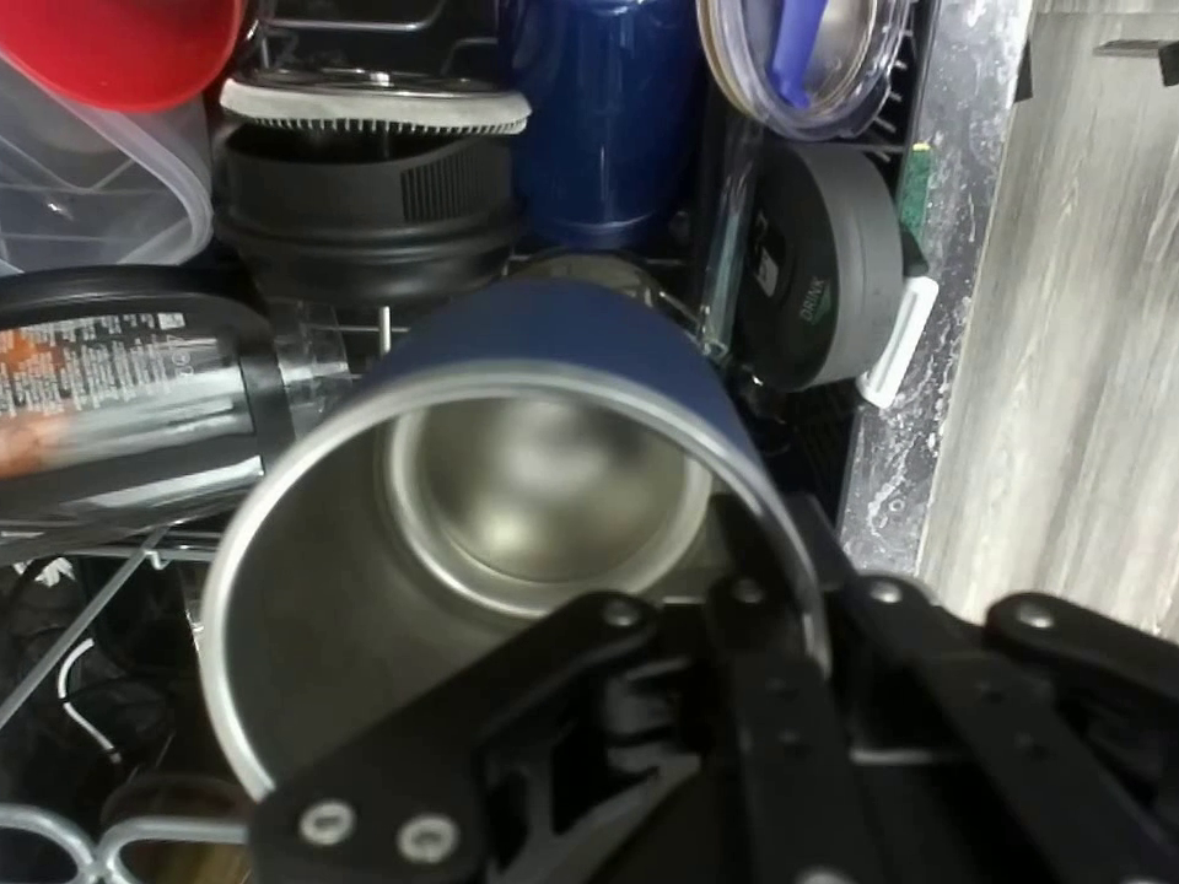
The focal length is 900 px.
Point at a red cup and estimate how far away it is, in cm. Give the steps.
Location: (124, 53)
Opposite edges: (5, 55), (229, 55)
Size in the image = 229 - 5 = 224 px
Actual size ≈ 6.5 cm
Distance from the camera = focal length * actual size / size in the image = 900 * 6.5 / 224 = 26.1 cm
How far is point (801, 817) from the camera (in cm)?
7.6
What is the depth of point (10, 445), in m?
0.32
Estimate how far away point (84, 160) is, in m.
0.40
